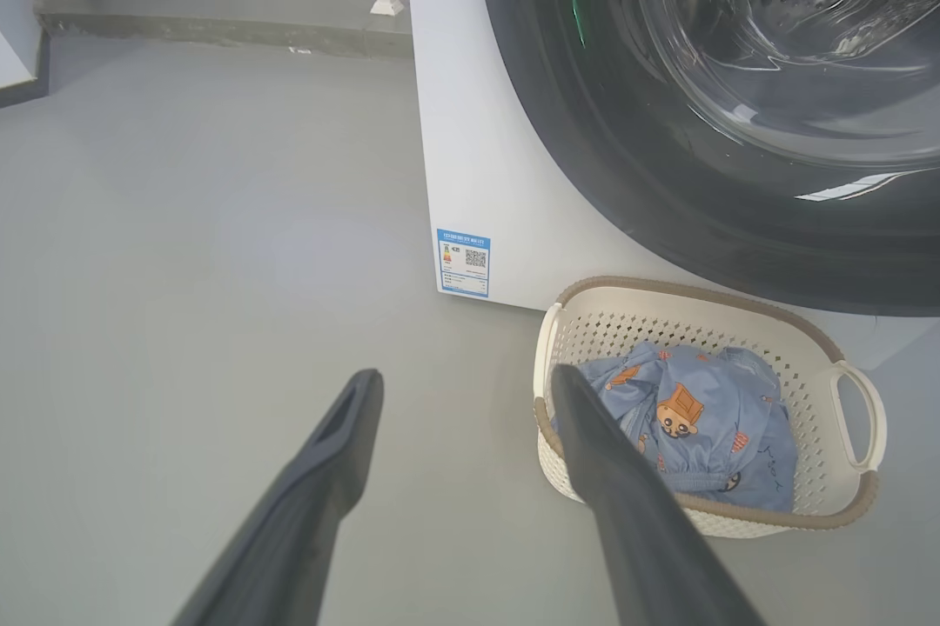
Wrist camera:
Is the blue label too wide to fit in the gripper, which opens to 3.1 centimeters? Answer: yes
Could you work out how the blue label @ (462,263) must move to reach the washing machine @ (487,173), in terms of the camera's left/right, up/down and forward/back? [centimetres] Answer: 2.9 centimeters right / 7.8 centimeters up / 11.1 centimeters back
